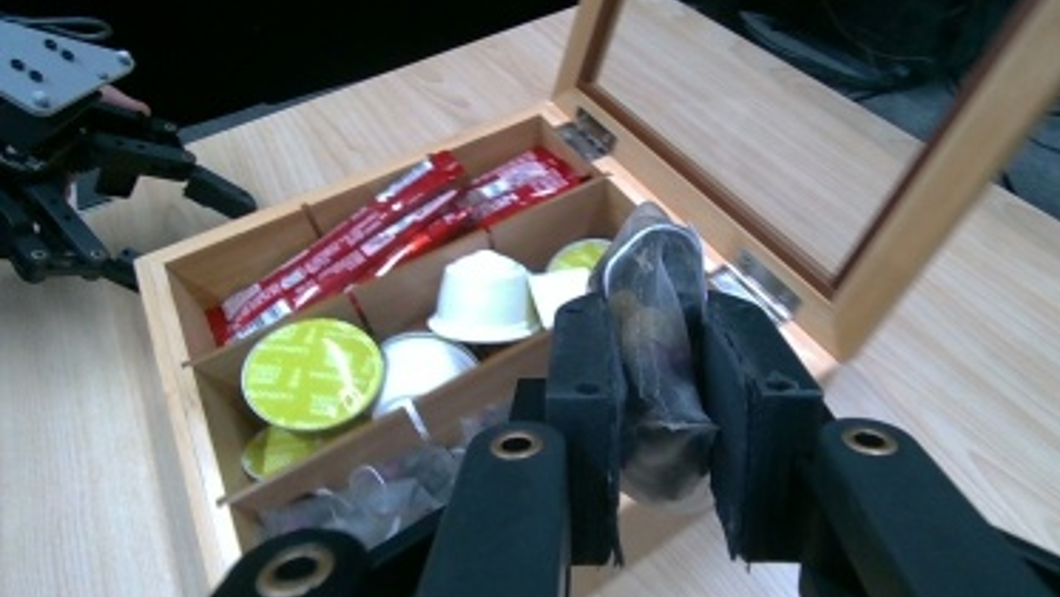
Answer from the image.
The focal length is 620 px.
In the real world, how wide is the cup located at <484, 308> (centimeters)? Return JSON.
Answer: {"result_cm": 4.1}
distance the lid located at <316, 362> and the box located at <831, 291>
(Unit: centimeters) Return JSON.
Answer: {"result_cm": 21.1}
